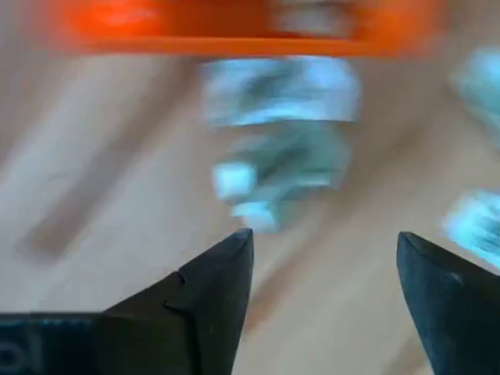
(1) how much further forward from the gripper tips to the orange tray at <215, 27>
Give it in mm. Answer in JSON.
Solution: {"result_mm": 58}
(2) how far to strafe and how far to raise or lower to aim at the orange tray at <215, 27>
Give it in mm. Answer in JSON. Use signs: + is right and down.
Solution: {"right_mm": -45, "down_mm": -72}
